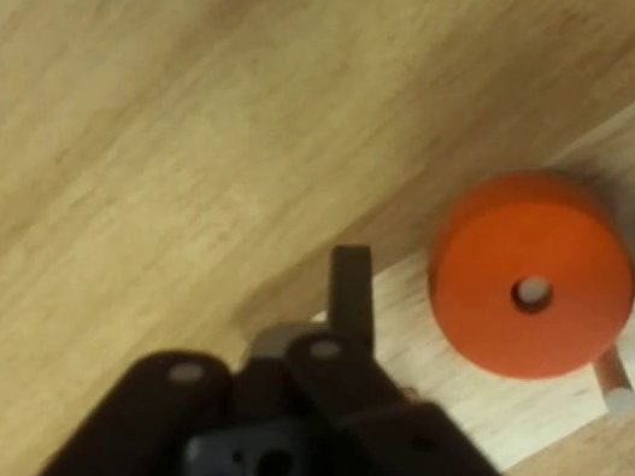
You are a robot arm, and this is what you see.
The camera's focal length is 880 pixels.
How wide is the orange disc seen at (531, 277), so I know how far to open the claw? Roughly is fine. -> About 4 centimetres, judging by the image.
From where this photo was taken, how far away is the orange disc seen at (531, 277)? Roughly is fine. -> I'd estimate 17 centimetres.
